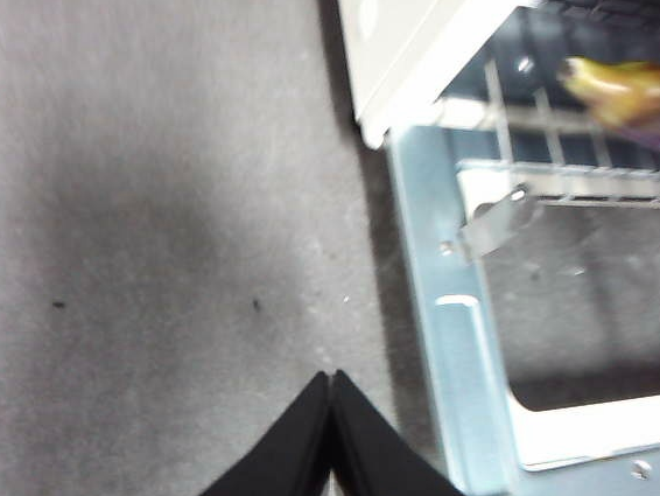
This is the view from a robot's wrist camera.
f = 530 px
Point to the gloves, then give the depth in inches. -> Not in this picture
Locate the grey table and estimate the distance from the camera (inches). -> (126, 269), 8.4 inches
